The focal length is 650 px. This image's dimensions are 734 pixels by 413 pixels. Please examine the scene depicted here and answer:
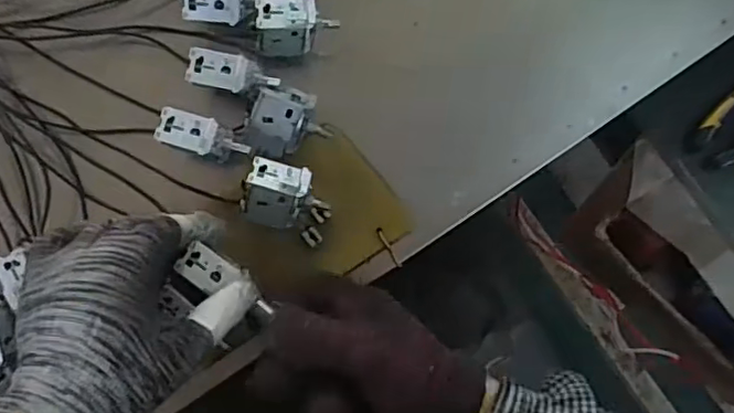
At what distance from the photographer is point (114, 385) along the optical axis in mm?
330

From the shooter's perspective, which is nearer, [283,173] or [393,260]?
[283,173]

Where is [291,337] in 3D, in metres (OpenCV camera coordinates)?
(-0.044, 0.077, 0.383)

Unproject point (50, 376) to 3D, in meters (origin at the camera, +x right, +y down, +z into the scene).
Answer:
(-0.158, 0.084, 0.326)

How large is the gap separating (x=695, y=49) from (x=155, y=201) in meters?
0.437

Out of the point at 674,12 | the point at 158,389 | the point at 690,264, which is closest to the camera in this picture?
the point at 158,389

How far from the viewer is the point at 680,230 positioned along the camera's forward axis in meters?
0.655

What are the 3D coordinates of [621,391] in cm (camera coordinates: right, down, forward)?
(44.8, 32.5, 114.9)

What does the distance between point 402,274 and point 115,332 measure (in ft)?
0.908

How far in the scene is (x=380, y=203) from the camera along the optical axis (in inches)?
18.42

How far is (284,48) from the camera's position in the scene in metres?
0.440

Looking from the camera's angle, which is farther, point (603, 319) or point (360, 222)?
point (603, 319)

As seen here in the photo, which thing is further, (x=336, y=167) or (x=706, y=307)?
(x=706, y=307)

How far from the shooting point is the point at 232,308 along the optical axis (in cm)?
37.7

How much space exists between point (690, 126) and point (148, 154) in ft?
1.473

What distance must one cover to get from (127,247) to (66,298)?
0.128ft

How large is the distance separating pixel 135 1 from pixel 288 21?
132 mm

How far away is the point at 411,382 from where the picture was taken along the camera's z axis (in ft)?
1.195

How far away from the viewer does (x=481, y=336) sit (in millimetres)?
545

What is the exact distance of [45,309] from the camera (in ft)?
1.130

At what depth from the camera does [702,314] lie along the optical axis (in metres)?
0.665

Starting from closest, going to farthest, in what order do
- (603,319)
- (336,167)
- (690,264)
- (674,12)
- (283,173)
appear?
1. (283,173)
2. (336,167)
3. (674,12)
4. (690,264)
5. (603,319)

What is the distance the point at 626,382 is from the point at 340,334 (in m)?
0.939
